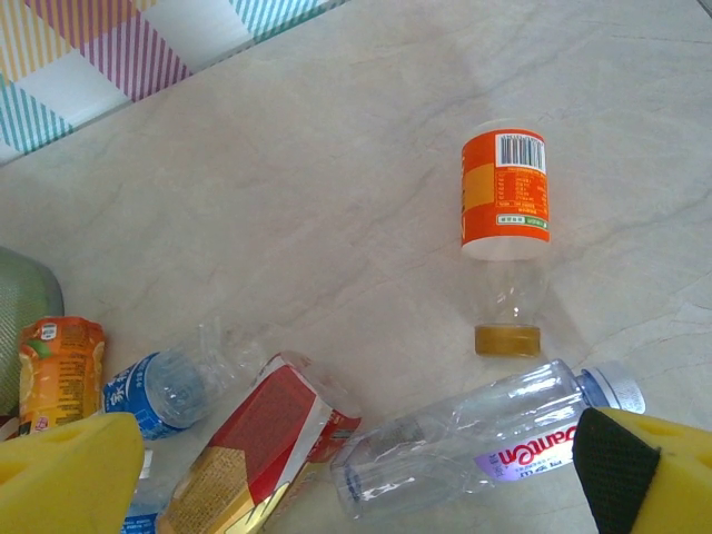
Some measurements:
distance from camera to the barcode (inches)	11
